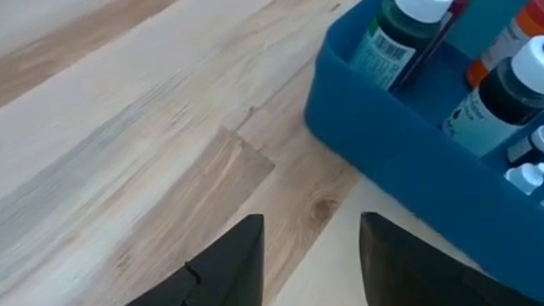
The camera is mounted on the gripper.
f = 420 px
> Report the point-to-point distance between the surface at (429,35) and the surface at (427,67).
114 millimeters
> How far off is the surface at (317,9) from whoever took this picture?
339 millimeters
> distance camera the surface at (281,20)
321 millimeters
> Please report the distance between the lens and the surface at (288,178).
248 millimeters
